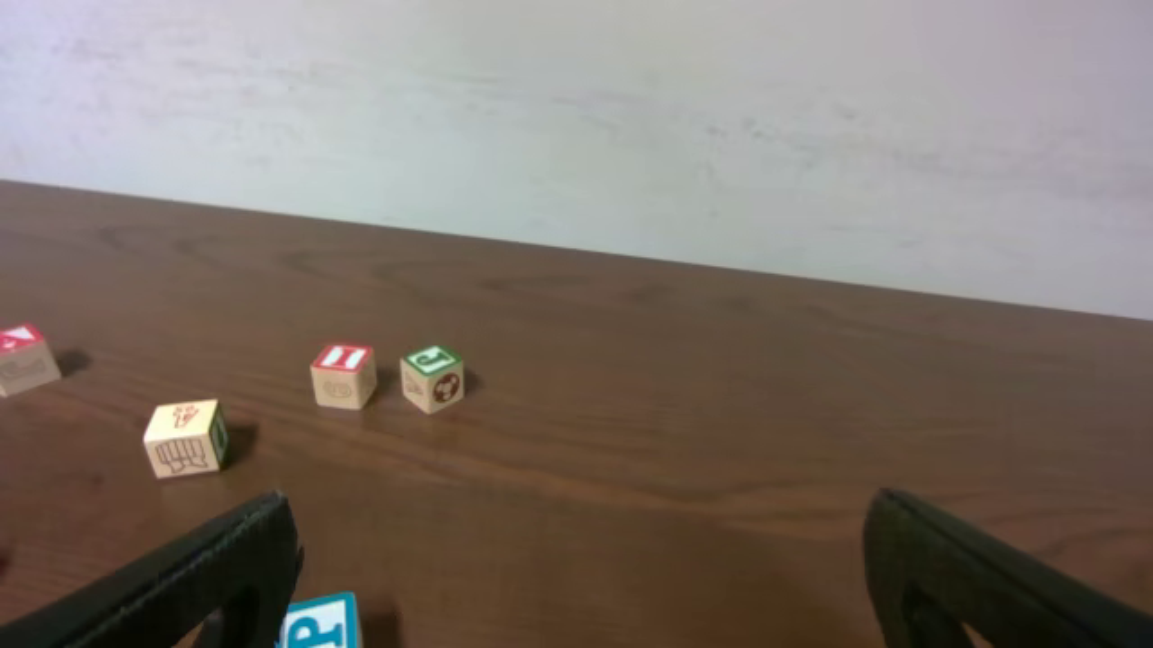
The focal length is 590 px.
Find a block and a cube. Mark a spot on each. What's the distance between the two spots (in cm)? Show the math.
Block: at (343, 366), depth ≈ 36.5 cm
Cube: at (435, 366), depth ≈ 37.3 cm
Difference in the image plane ≈ 5.6 cm
Depth difference = 37.3 − 36.5 = 0.8 cm
Straight-line distance = √(difference in the image plane² + depth difference²) = √(5.6² + 0.8²) = 5.7 cm
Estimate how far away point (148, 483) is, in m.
0.311
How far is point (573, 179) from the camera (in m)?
0.618
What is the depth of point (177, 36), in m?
0.614
